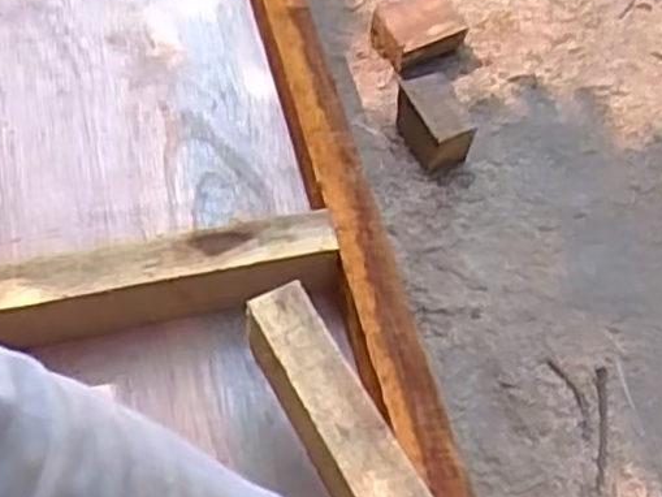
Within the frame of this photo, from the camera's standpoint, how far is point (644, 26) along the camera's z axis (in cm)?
88.0

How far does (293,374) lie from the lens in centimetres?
49.7

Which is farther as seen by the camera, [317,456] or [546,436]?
[546,436]

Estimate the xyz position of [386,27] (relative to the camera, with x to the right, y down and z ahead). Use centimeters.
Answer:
(5.2, -20.7, 83.1)

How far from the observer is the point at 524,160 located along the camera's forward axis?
31.01 inches

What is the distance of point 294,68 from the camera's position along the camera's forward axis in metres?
0.70

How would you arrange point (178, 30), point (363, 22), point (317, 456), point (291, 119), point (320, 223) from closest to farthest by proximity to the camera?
point (317, 456) → point (320, 223) → point (291, 119) → point (178, 30) → point (363, 22)

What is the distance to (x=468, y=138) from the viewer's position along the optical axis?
75.4 cm

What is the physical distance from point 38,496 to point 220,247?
1.192ft

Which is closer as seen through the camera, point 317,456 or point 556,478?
point 317,456

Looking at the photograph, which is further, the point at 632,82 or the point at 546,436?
the point at 632,82

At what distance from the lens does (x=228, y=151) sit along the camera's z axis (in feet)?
2.35

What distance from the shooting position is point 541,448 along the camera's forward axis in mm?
644

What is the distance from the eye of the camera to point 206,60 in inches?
29.88

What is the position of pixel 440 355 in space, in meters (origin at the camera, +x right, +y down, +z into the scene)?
(0.085, 0.083, 0.681)

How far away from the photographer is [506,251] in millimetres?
736

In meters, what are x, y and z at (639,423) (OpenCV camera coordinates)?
(0.233, 0.132, 0.663)

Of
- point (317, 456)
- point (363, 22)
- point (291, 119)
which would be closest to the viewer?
point (317, 456)

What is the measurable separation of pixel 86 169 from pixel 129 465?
1.542 feet

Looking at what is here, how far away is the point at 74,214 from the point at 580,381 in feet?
1.35

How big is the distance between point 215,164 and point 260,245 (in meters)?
0.13

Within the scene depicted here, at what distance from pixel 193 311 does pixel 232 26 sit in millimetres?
293

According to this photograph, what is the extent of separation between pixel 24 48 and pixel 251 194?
24.9 centimetres
